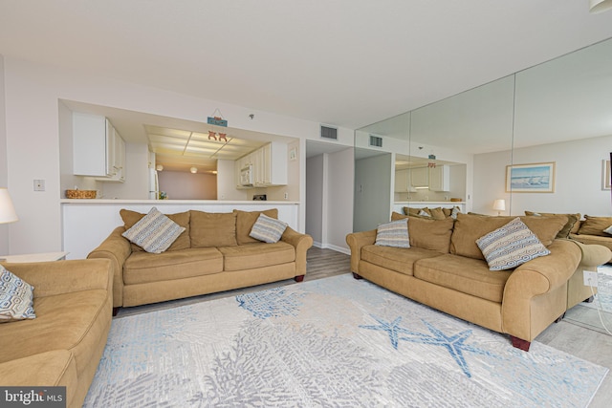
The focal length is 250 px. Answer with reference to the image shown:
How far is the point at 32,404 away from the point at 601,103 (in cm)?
433

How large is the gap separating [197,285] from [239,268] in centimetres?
46

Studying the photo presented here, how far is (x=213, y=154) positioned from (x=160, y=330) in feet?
16.9

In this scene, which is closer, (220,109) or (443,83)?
(443,83)

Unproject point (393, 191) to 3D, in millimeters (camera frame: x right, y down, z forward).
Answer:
(1509, -214, 4305)

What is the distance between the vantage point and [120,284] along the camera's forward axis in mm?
2322

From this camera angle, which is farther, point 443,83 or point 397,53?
point 443,83

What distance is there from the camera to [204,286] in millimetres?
2701

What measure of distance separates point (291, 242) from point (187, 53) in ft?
7.95

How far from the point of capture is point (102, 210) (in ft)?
10.2

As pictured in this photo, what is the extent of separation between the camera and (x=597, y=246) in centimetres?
227

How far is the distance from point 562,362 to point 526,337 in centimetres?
22

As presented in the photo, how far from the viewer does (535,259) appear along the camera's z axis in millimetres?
1980

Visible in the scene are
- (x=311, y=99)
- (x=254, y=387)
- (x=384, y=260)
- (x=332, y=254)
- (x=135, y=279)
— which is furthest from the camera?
(x=332, y=254)

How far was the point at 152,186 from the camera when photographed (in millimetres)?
5605

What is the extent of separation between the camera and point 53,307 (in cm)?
145

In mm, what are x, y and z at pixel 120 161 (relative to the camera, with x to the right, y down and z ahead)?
(-3138, -726, 4211)

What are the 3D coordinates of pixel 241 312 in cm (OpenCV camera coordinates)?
(-61, 103, 236)

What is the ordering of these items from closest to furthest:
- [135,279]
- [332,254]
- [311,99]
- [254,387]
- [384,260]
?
1. [254,387]
2. [135,279]
3. [384,260]
4. [311,99]
5. [332,254]

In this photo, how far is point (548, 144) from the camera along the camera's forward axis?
8.66 ft

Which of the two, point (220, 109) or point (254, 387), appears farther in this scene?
point (220, 109)

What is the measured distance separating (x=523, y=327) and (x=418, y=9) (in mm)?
2455

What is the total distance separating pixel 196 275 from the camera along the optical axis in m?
2.67
